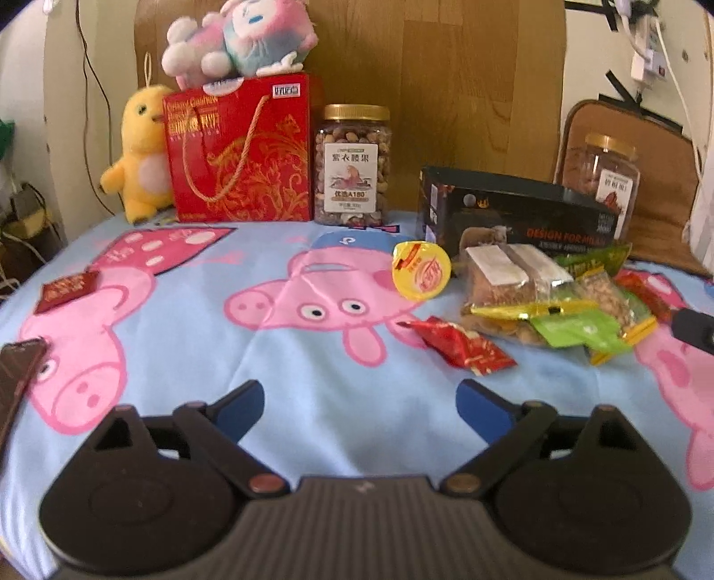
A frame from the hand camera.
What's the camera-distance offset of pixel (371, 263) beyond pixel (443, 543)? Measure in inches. 10.4in
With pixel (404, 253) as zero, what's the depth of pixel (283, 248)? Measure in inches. 3.4in
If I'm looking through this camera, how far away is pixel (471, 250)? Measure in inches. 10.1in
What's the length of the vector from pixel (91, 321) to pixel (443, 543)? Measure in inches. 12.1in
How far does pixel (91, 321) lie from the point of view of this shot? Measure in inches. 8.6in
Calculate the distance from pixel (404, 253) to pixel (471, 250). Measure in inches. 2.3in
